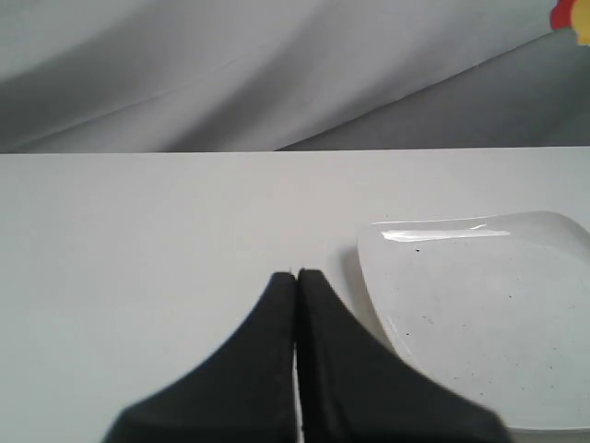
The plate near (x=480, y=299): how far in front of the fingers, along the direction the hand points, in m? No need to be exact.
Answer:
0.23
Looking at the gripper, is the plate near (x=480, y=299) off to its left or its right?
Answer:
right
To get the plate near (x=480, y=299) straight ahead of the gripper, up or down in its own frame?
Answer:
down
